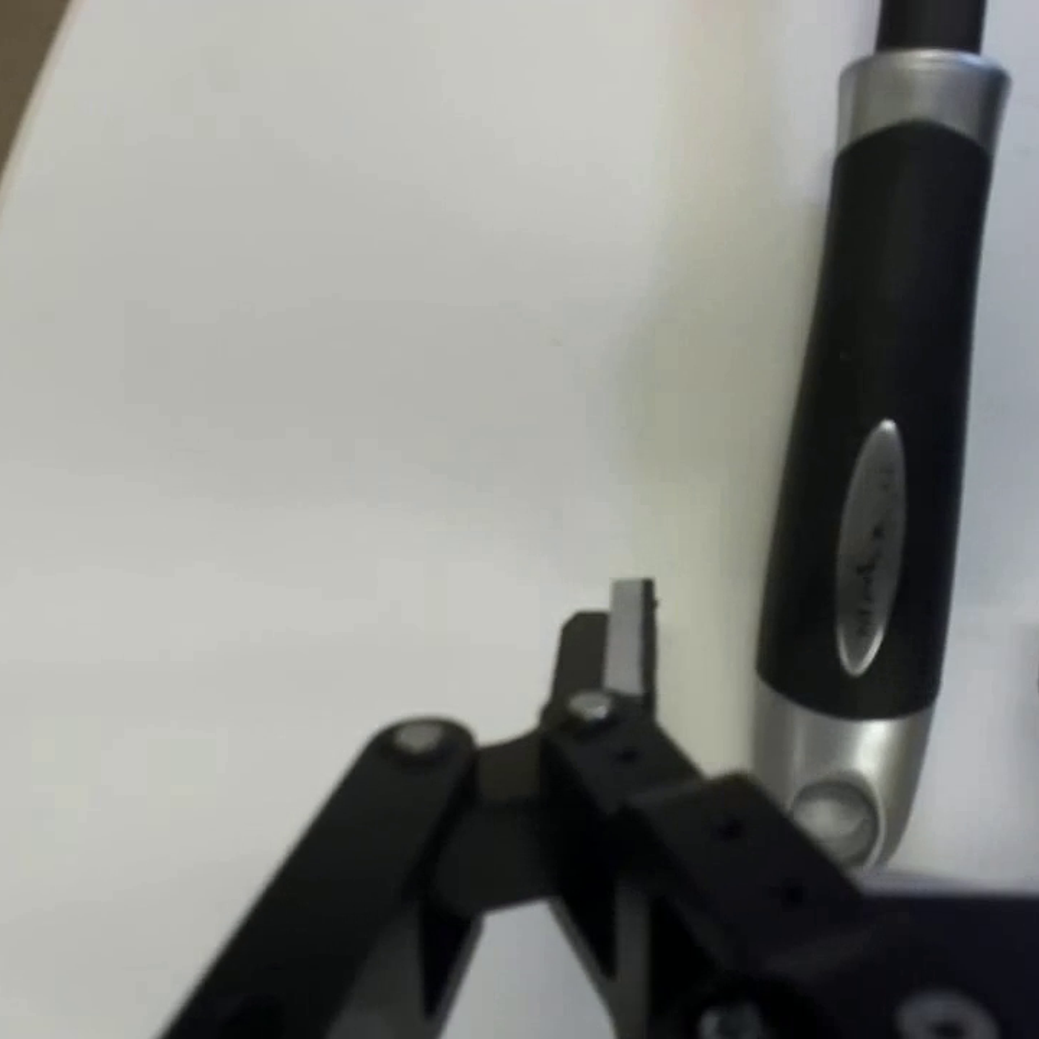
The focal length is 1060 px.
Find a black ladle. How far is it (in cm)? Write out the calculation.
Location: (893, 348)
Endpoints: (792, 420), (965, 441)
Apparent size = sqrt((965 - 792)^2 + (441 - 420)^2) = 174 px
True size: about 2.7 cm
Depth = focal length * true size / apparent size = 1060 * 2.7 / 174 = 16.4 cm
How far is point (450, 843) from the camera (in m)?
0.105
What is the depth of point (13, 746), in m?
0.202
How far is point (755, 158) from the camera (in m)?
0.189
